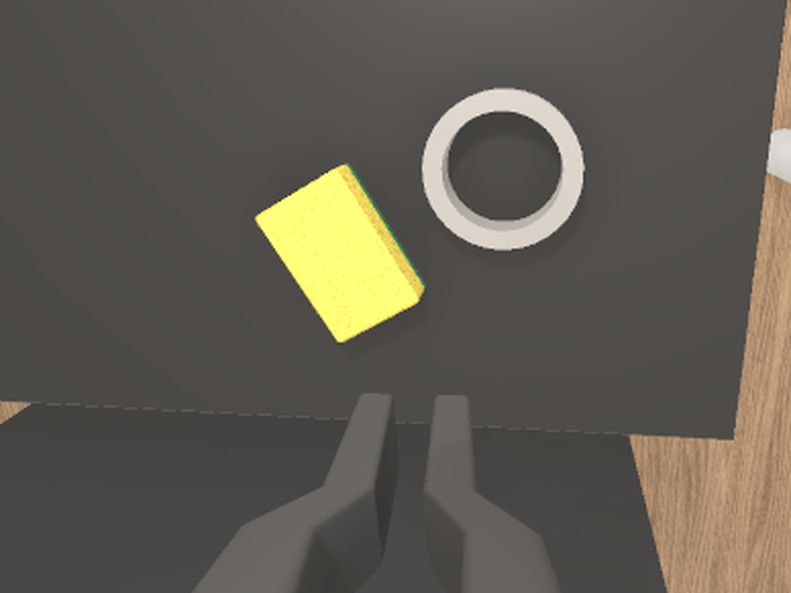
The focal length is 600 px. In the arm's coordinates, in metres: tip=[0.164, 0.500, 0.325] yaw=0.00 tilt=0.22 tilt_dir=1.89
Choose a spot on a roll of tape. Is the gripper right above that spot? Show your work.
Roll of tape: pixel (478, 223)
Where the gripper would land: (501, 176)
Gap right in the image ≈ -0.013 m
Gap up in the image ≈ -0.029 m
Image right, in the arm's axes = (cos(yaw), sin(yaw)) = (cos(0.00), sin(0.00)) = (1.000, 0.000)
Image up, in the arm's axes = (-sin(yaw), cos(yaw)) = (0.000, 1.000)
Move = gap right × image right + gap up × image up = -0.013 × (1.000, 0.000) + (-0.029) × (0.000, 1.000) = (-0.013, -0.029) m
Goal = tip + move = (0.164, 0.500) + (-0.013, -0.029) = (0.151, 0.471) m
Length of the move = √((-0.013)² + (-0.029)²) = 0.032 m
Lined up (within 0.02 m)? 0.032 ≥ 0.02, so no
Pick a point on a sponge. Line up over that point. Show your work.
Sponge: pixel (343, 253)
Where the gripper would land: (501, 176)
Gap right in the image ≈ -0.100 m
Gap up in the image ≈ -0.049 m
Image right, in the arm's axes = (cos(yaw), sin(yaw)) = (cos(0.00), sin(0.00)) = (1.000, 0.000)
Image up, in the arm's axes = (-sin(yaw), cos(yaw)) = (0.000, 1.000)
Move = gap right × image right + gap up × image up = -0.100 × (1.000, 0.000) + (-0.049) × (0.000, 1.000) = (-0.100, -0.049) m
Goal = tip + move = (0.164, 0.500) + (-0.100, -0.049) = (0.064, 0.451) m
Length of the move = √((-0.100)² + (-0.049)²) = 0.111 m
Already lined up (within 0.02 m)? 0.111 ≥ 0.02, so no
